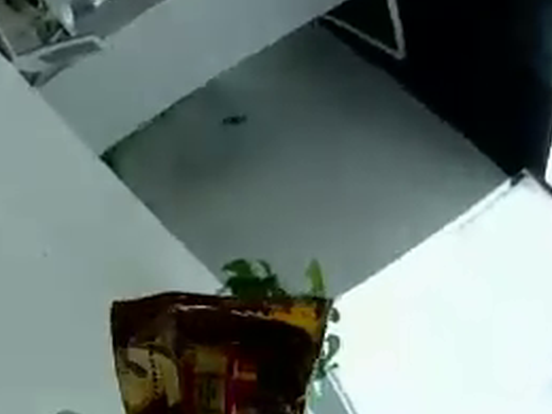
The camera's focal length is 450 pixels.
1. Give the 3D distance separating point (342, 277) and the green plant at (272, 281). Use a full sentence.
The direct distance between point (342, 277) and the green plant at (272, 281) works out to 175.7 centimeters.
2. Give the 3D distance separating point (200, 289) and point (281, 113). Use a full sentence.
The direct distance between point (200, 289) and point (281, 113) works out to 251.9 centimeters.
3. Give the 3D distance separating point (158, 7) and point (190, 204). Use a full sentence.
The direct distance between point (158, 7) and point (190, 204) works out to 152.1 centimeters.
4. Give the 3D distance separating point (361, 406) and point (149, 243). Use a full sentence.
The direct distance between point (361, 406) and point (149, 243) works out to 176.2 centimeters.
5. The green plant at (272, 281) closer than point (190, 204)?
yes
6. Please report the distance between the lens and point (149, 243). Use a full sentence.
From the viewpoint of this photo, point (149, 243) is 119.8 centimeters away.
